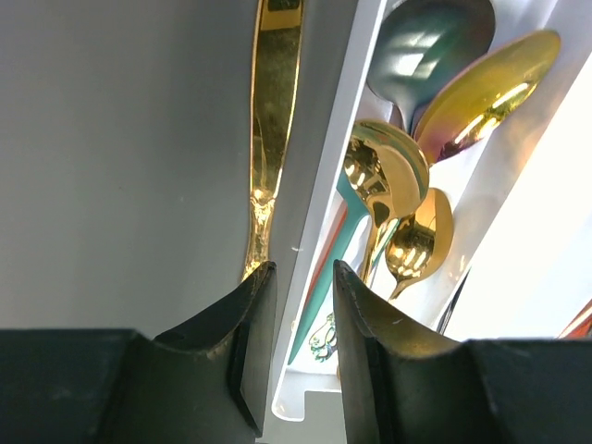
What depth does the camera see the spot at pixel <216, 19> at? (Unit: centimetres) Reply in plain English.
Seen from the camera, the spot at pixel <216, 19> lies at a depth of 14.3 cm.
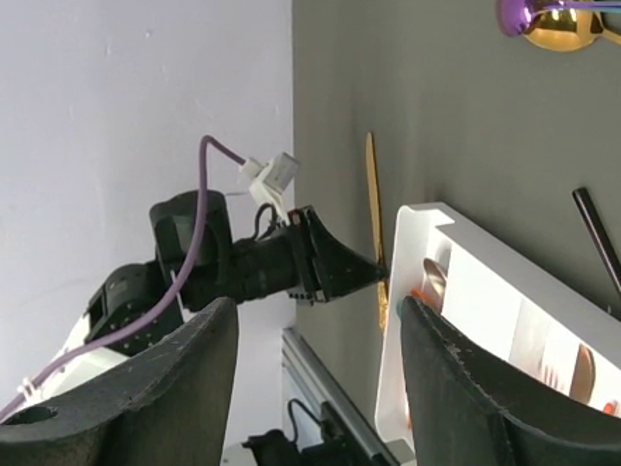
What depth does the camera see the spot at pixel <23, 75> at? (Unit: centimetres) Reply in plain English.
Seen from the camera, the spot at pixel <23, 75> lies at a depth of 75.2 cm.
